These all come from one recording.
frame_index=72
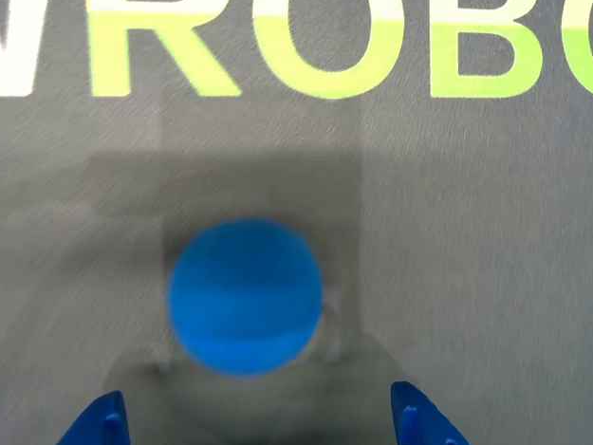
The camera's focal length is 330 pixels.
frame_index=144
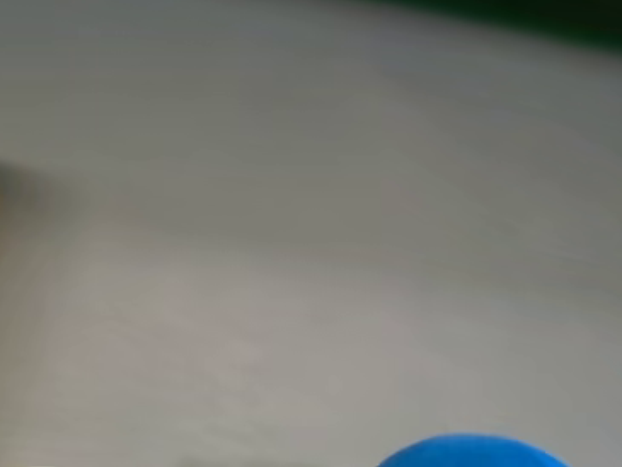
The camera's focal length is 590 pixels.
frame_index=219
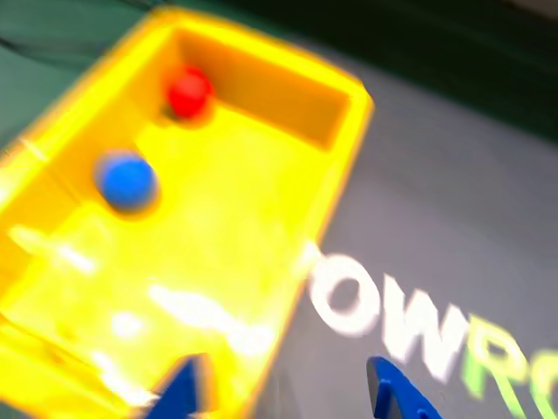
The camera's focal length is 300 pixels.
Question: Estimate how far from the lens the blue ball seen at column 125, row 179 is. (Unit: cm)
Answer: 18.1 cm

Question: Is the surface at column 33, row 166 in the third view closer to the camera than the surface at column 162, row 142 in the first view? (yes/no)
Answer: no

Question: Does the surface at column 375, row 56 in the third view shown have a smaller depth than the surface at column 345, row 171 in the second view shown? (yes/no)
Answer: no

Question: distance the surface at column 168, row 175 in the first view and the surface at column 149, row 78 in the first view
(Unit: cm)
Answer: 2.5 cm

